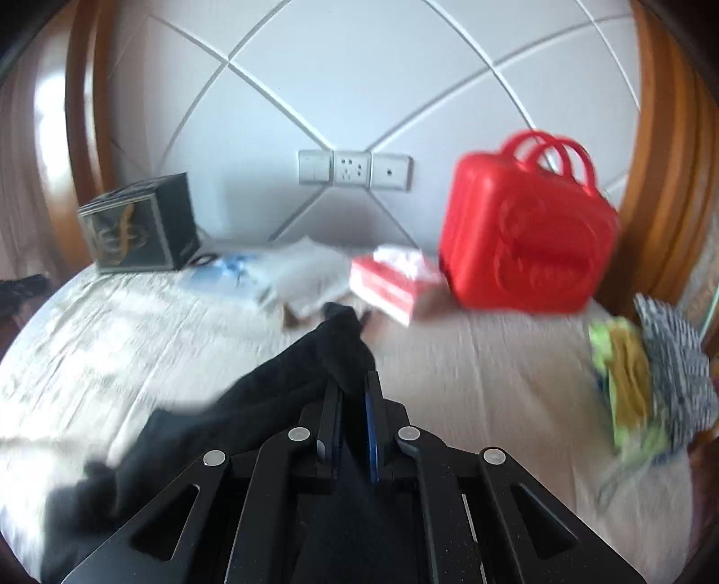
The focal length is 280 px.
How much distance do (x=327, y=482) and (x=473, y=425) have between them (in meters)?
0.271

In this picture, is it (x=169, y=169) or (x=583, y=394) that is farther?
(x=169, y=169)

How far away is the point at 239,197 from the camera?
65.2 centimetres

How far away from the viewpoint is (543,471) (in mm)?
218

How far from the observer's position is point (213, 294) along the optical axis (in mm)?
431

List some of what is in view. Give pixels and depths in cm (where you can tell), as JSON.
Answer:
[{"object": "black garment", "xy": [270, 395]}, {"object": "white lace tablecloth", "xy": [471, 359]}, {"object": "red-and-white tissue box", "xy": [391, 279], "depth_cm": 39.6}, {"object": "red carry case", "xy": [526, 242], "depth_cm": 32.6}]

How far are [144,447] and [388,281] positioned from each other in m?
0.364

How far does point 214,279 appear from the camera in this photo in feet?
1.510

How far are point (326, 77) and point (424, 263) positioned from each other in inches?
18.50

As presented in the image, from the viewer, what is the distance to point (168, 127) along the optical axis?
0.516 metres

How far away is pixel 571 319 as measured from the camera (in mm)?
420

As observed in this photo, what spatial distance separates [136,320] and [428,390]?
0.474 meters

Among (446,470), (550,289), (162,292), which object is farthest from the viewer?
(162,292)

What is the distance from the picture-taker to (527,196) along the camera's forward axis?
28.8 cm

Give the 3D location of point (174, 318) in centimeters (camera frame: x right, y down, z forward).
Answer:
(-29.0, 2.0, 38.1)

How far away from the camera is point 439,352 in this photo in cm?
35.9

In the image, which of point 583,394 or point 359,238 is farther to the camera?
point 359,238

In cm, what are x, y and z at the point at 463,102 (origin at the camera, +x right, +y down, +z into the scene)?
(24.6, -45.1, 45.4)
